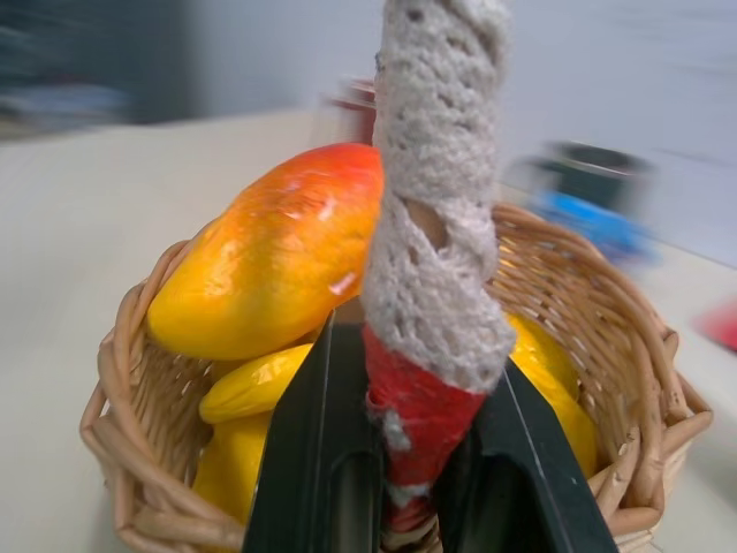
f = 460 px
(1) Is the spot at 440,475 further away from the camera than the spot at 306,310? Reply YES or NO.
Solution: NO
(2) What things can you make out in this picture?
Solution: A woven basket of yellow and orange fruit, a white mesh-wrapped object with a red end, black gripper fingers, and a blurry dark mug and blue item behind.
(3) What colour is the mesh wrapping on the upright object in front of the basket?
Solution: white
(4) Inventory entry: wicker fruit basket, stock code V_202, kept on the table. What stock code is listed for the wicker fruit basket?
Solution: V_202
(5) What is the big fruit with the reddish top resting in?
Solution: a wicker basket
(6) Measure the straight-line distance from the red-to-yellow mango at 276,265 to the spot at 440,475.
Solution: ~0.092 m
